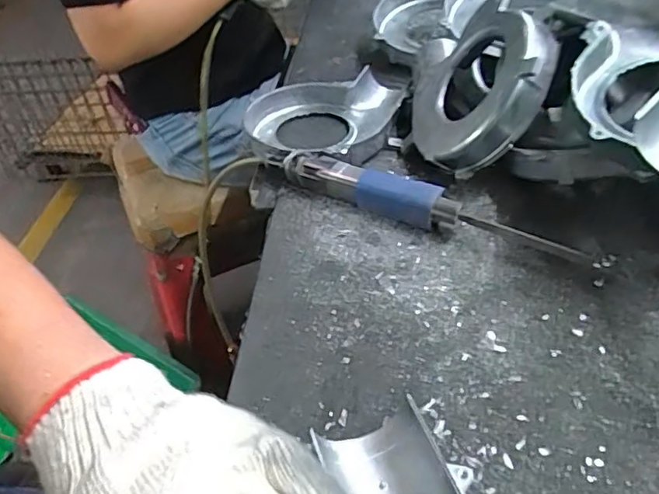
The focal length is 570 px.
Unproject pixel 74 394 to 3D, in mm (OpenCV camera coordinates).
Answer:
(-126, 72, 280)

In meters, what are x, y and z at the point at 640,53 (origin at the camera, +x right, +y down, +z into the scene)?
(0.230, -0.143, 0.420)

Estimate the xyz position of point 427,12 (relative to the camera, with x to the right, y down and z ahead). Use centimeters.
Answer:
(13.0, -31.2, 75.5)

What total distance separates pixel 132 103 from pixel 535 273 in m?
0.739

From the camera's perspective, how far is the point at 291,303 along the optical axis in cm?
42.3

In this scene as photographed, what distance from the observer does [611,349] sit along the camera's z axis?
36.4 cm

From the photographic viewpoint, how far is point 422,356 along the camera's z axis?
0.378m

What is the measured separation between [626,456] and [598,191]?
9.29 inches

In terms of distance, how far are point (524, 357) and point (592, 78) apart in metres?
0.230

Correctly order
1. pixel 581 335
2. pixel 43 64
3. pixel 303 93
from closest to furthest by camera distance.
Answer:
pixel 581 335
pixel 303 93
pixel 43 64

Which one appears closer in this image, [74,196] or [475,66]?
[475,66]

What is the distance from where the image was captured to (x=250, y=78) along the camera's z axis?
925 mm

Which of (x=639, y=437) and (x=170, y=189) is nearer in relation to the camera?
(x=639, y=437)

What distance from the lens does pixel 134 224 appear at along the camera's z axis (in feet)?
3.062

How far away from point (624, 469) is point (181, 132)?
75.9cm

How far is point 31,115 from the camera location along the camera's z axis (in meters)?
1.777

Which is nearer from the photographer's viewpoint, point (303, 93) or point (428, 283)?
point (428, 283)

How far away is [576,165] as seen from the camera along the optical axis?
425 millimetres

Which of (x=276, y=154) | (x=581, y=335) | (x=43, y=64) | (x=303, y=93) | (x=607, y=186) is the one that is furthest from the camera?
(x=43, y=64)

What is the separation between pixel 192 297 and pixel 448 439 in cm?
72.8

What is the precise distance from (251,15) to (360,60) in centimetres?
18.2

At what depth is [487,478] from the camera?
0.312 metres

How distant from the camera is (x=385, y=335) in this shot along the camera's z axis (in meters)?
0.393
